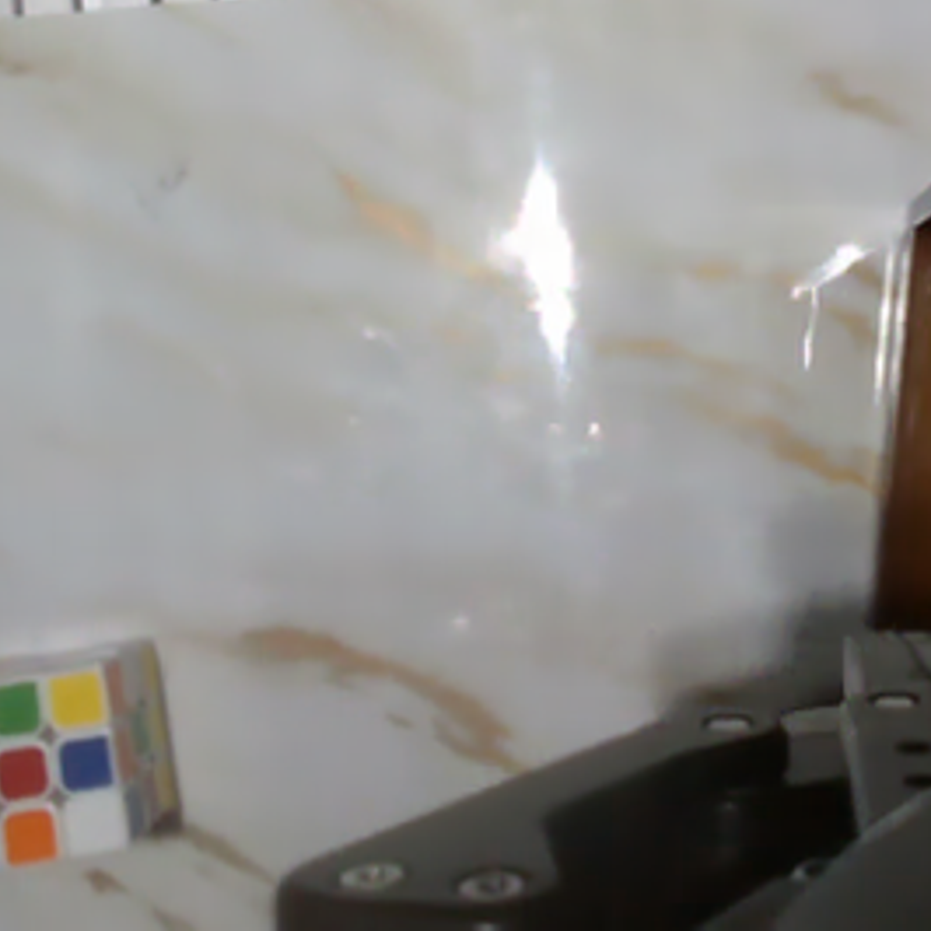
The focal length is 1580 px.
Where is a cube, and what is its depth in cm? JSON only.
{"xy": [47, 733], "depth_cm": 46.7}
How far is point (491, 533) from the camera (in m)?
0.527
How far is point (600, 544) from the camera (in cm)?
52.8
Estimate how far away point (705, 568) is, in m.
0.527
